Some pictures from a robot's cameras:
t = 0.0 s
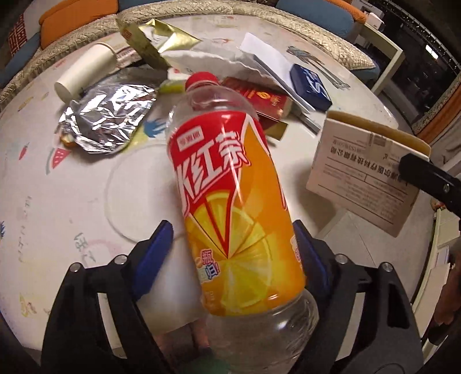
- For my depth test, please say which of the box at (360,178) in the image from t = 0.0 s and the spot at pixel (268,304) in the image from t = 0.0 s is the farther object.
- The box at (360,178) in the image from t = 0.0 s lies farther out.
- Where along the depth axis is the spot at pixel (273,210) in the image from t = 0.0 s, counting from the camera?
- Roughly 8.1 cm.
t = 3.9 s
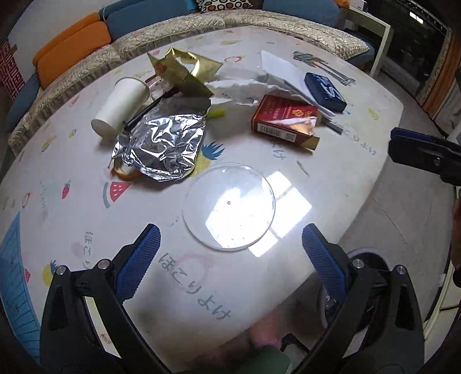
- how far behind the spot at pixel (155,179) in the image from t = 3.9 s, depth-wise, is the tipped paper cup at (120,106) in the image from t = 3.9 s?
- That's about 2.7 cm.
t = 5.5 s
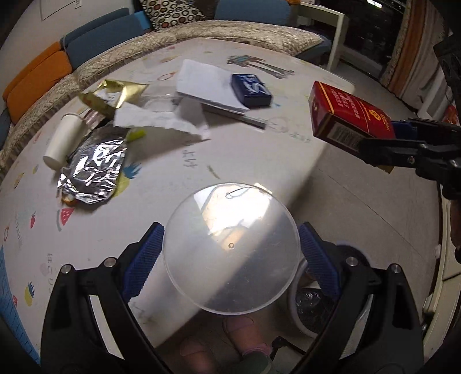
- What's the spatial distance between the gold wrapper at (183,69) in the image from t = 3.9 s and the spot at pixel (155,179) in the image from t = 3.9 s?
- Close to 13.4 cm.
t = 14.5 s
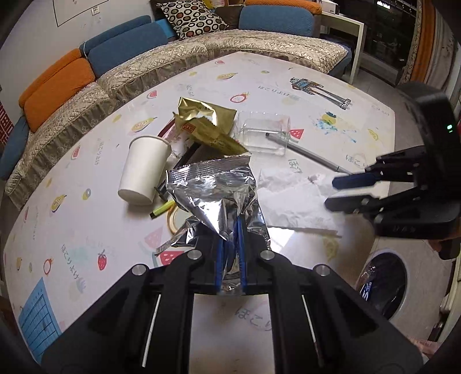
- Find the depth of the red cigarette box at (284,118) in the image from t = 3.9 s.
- I'd say 19.5 cm.
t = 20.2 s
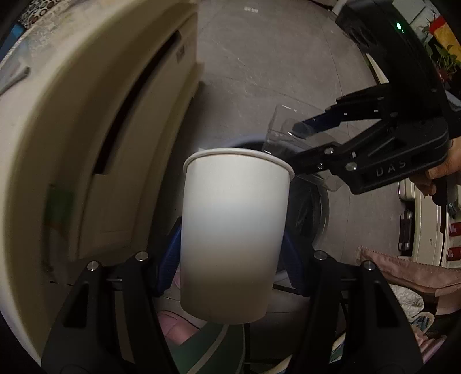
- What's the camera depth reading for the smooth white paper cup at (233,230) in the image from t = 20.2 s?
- 7.8 cm or so.
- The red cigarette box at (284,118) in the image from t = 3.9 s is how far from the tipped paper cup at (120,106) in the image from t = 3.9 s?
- Looks like 22.1 cm.
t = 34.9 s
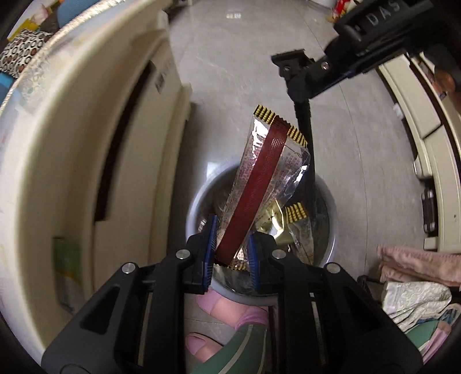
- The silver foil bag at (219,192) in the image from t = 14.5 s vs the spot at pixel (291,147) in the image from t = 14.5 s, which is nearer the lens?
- The silver foil bag at (219,192) in the image from t = 14.5 s is closer.
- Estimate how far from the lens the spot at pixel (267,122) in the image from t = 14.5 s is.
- About 32.6 cm from the camera.
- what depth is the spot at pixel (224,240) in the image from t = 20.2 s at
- Close to 7.7 cm.
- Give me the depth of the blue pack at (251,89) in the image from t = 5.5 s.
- I'd say 26.5 cm.
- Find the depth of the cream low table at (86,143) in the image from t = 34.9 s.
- It's about 16.8 cm away.
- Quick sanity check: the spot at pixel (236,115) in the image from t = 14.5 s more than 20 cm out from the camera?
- yes
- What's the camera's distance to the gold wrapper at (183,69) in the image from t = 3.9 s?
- 17.9 cm or so.
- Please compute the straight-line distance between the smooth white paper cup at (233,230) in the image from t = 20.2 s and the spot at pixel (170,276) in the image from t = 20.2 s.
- Looks like 4.4 cm.
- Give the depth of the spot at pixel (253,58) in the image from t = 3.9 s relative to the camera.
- About 34.4 cm.
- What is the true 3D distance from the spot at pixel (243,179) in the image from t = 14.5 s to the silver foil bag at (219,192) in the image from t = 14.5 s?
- 2.7 cm or so.
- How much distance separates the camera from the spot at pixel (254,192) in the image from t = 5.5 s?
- About 12.4 cm from the camera.
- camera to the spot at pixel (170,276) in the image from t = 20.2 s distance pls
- Estimated at 8.0 cm.
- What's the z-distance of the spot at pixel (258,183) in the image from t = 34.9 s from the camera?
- Roughly 10.2 cm.
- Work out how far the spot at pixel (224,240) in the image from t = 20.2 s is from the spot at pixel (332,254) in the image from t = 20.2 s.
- ~62.0 cm
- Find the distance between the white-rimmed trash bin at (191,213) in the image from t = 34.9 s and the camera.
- The camera is 25.9 cm from the white-rimmed trash bin at (191,213) in the image from t = 34.9 s.
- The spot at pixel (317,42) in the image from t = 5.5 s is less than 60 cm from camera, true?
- no
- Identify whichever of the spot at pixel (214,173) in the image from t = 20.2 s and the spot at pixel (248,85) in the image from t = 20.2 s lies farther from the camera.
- Probably the spot at pixel (248,85) in the image from t = 20.2 s.
